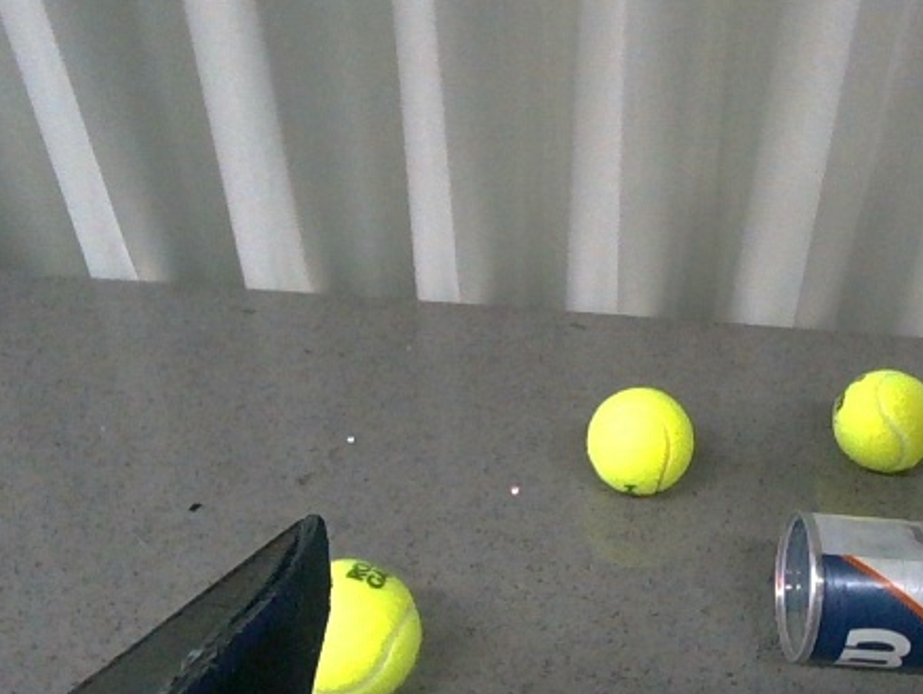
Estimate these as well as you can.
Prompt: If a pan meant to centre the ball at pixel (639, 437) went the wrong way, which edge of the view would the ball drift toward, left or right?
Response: right

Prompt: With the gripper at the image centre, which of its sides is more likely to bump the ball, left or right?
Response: right

